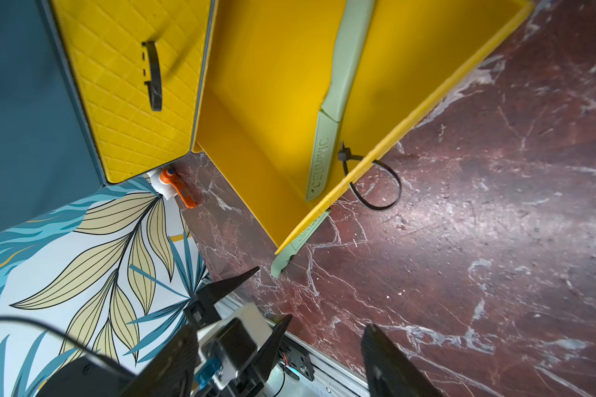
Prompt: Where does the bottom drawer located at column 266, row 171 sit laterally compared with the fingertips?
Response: Left: 1.3 centimeters.

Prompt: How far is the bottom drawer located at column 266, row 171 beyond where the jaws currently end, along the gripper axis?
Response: 16.8 centimeters.

